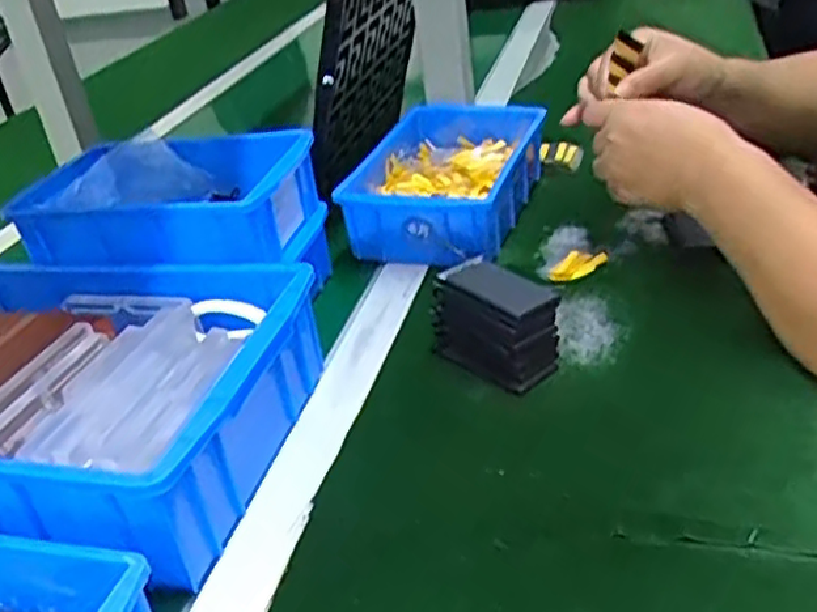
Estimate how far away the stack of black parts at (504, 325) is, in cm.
55.6
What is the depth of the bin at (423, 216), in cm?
75.5
